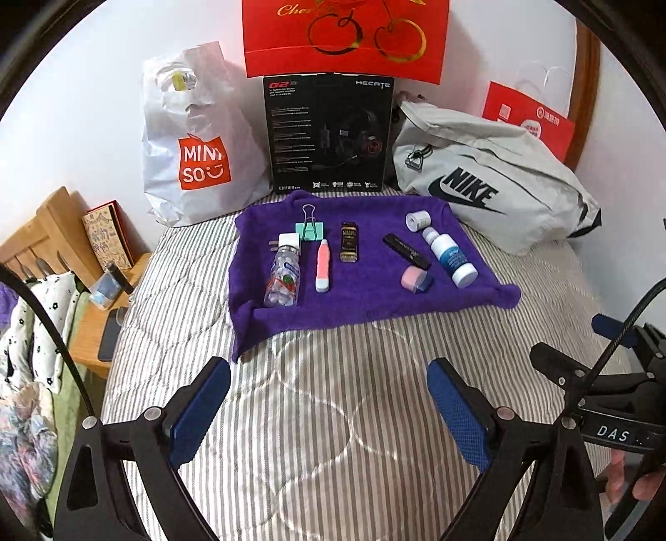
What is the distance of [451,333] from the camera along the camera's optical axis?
0.288 m

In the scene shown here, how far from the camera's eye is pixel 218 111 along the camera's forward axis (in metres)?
0.264

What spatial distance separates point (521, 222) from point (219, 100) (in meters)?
0.493

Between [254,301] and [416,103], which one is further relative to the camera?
[416,103]

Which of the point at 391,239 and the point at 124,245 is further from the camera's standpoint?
the point at 124,245

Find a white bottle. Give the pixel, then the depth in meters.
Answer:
(451, 258), 0.318 meters

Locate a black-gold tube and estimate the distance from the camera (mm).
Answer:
(348, 241), 364 mm

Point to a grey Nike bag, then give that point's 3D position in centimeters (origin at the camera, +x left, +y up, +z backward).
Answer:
(491, 183), at (-26.5, 17.1, -32.9)

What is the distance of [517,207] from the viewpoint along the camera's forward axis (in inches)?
12.30

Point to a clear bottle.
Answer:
(284, 276)

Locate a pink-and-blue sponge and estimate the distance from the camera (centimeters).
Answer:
(415,279), 31.1 centimeters

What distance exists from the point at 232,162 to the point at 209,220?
5.43 inches

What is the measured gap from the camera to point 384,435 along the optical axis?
0.217m

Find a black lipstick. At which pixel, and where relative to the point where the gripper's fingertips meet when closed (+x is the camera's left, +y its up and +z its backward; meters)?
[407, 250], offset (-0.112, 0.089, -0.221)

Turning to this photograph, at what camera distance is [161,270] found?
35.8cm

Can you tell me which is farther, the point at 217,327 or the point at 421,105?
the point at 421,105

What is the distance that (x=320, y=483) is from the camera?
0.188m

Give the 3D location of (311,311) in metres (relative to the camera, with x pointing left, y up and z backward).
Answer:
(0.018, -0.024, -0.270)

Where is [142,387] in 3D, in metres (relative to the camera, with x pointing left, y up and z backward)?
(0.233, -0.124, -0.239)

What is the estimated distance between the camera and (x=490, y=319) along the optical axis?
295 mm

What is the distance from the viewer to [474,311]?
0.996ft

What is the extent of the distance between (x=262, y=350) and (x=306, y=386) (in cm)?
6.6

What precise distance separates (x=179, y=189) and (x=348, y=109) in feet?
1.008
